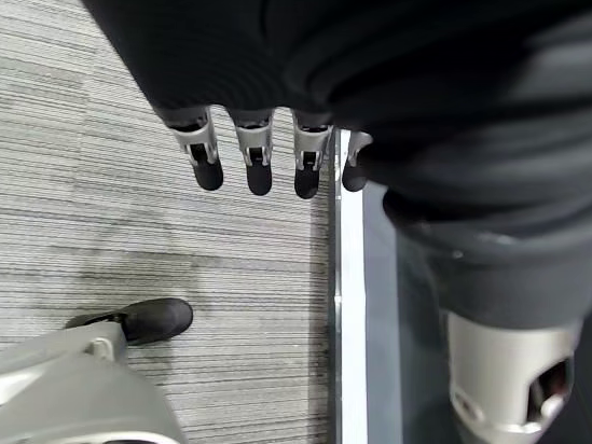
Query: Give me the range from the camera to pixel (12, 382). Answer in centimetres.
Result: 24.7 cm
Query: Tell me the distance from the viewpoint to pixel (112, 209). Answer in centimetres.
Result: 60.4 cm
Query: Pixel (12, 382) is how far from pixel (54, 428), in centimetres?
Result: 15.7 cm
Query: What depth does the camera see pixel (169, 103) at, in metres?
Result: 0.096 m
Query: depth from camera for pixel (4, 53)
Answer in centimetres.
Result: 58.9 cm
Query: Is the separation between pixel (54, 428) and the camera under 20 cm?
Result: yep
